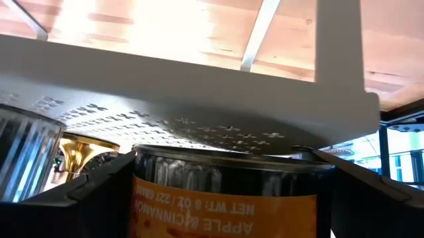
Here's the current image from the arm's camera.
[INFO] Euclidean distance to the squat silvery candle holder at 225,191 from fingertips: 5.1 cm
